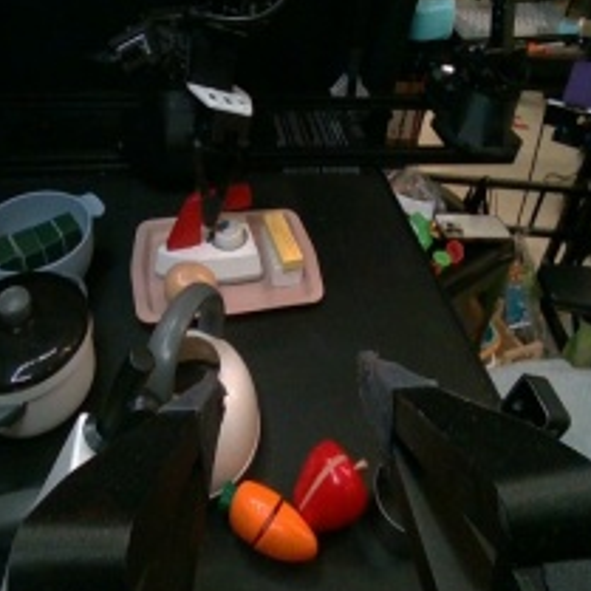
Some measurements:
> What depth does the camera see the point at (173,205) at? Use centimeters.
62.8 cm
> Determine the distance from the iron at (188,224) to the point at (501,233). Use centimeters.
68.0 cm
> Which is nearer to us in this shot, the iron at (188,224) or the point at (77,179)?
the iron at (188,224)
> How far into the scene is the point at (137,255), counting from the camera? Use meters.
0.541 m
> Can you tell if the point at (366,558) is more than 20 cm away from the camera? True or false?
true
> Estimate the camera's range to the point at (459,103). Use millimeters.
666 mm
